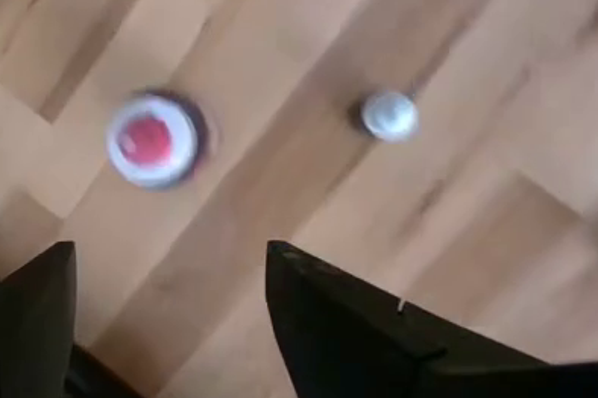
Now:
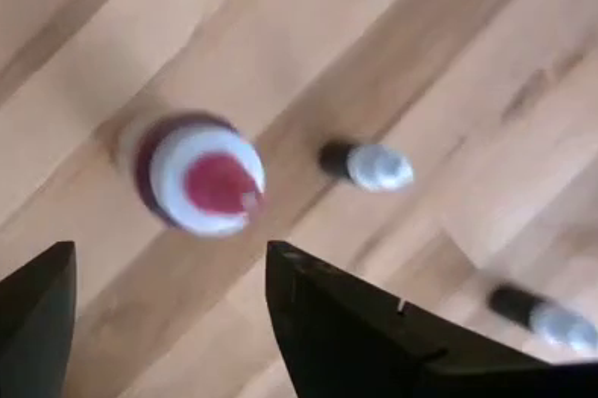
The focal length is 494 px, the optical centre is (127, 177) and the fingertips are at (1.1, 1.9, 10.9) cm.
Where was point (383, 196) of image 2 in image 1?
[436, 146]
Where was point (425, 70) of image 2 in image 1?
[460, 9]
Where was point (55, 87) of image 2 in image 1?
[96, 93]
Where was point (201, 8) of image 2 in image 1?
[208, 1]
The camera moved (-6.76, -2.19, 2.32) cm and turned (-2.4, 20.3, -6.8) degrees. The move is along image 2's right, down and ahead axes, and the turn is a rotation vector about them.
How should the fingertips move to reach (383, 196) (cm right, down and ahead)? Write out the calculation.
Match in image 1: (436, 146)
Lens distortion: small
With the camera's turn undone = (436, 146) rotated by (2.4, -20.3, 6.8) degrees = (233, 153)
Shift in x = 233 - 383 = -150 px
Pixels from centre = 233 - 127 = 106 px
Depth = (focal length * move right - pixels from centre * move ahead) / shift = (494 * (-6.76) - 106 * 2.32) / (-150) = (-3339.44 - 245.92) / (-150) = -3585.36 / (-150) = 23.9 cm
Right of the camera = (x - centre x) * depth / focal length = (383 - 127) * 23.9 / 494 = 12.4 cm
Down from the camera = (y - centre y) * depth / focal length = (196 - 177) * 23.9 / 494 = 0.9 cm
From the fingertips = (right, down, depth) - fingertips = (12.4, 0.9, 23.9) - (1.1, 1.9, 10.9) = (11.3, -1.0, 13.0) cm
Would closing now pinch that exact spot? no
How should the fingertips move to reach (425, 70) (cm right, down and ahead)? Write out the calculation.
Match in image 1: (460, 9)
Lens distortion: small
With the camera's turn undone = (460, 9) rotated by (2.4, -20.3, 6.8) degrees = (265, 39)
Shift in x = 265 - 425 = -160 px
Pixels from centre = 265 - 127 = 138 px
Depth = (focal length * move right - pixels from centre * move ahead) / shift = (494 * (-6.76) - 138 * 2.32) / (-160) = (-3339.44 - 320.16) / (-160) = -3659.6 / (-160) = 22.9 cm
Right of the camera ~ 14.0 cm
Down from the camera ~ -5.0 cm
From the fingertips = (right, down, depth) - fingertips = (14.0, -5.0, 22.9) - (1.1, 1.9, 10.9) = (12.9, -6.9, 12.0) cm
Would closing now pinch that exact spot? no
